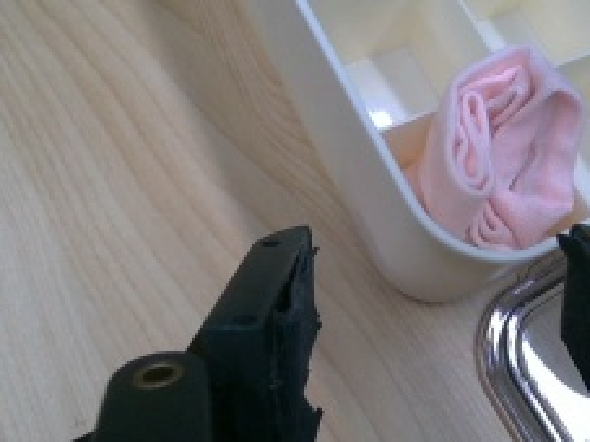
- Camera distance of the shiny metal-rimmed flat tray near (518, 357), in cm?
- Around 20.0 cm.
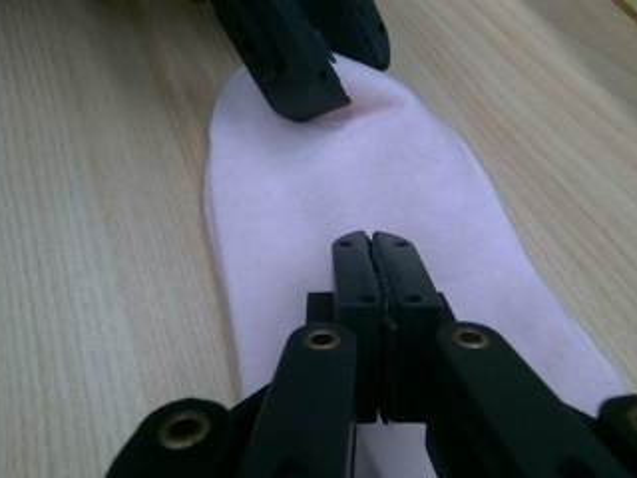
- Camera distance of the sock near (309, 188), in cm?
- Around 11.5 cm.
